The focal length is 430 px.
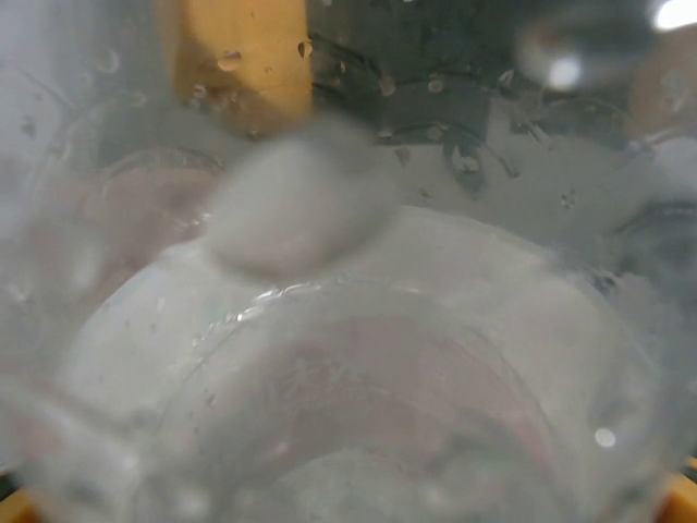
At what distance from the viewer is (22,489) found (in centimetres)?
6.2
